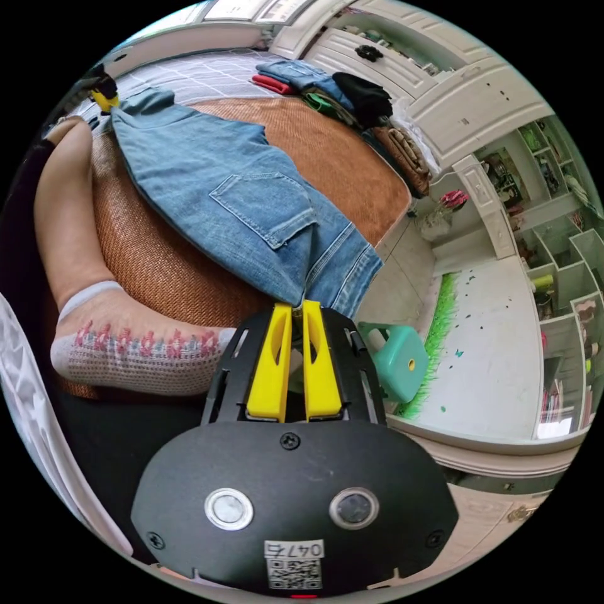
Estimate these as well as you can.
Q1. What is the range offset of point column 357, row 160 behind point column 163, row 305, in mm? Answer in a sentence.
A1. Compared with point column 163, row 305, point column 357, row 160 is farther from the lens by 287mm.

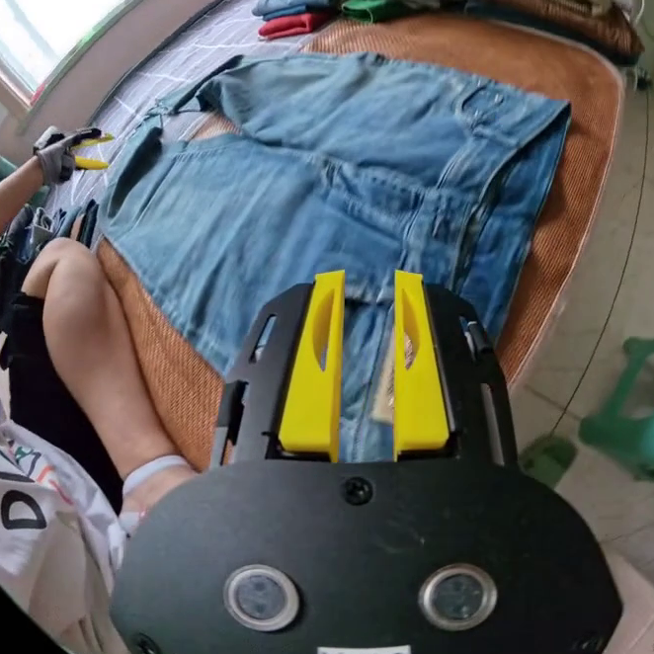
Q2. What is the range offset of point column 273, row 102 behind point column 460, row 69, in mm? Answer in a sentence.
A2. Compared with point column 460, row 69, point column 273, row 102 is farther from the lens by 109mm.

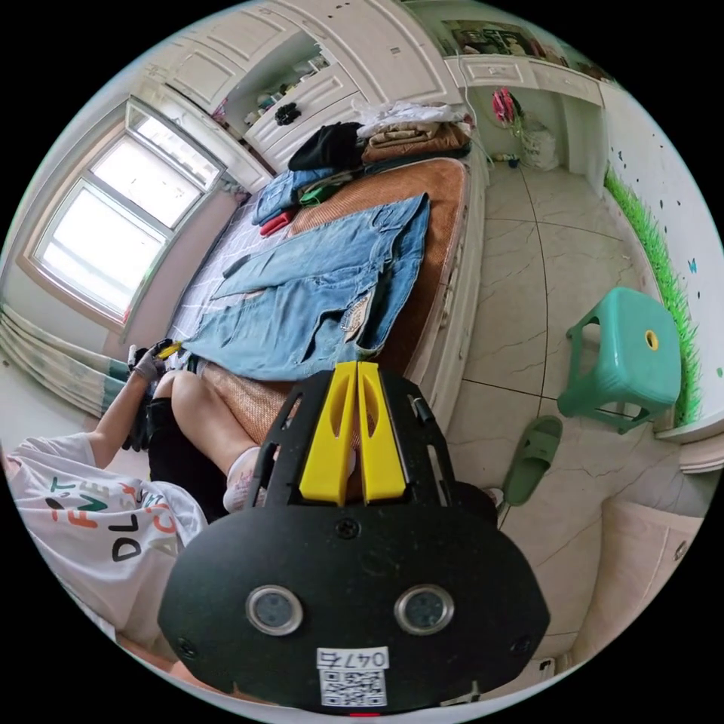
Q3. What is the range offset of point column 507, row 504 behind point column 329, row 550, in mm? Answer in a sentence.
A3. Compared with point column 329, row 550, point column 507, row 504 is farther from the lens by 469mm.

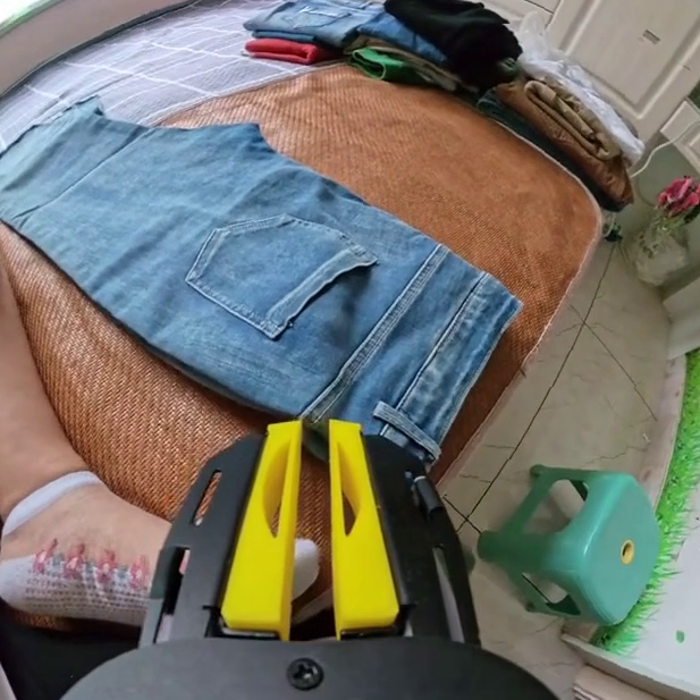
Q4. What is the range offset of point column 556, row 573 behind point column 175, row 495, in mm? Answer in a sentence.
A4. Compared with point column 175, row 495, point column 556, row 573 is farther from the lens by 258mm.

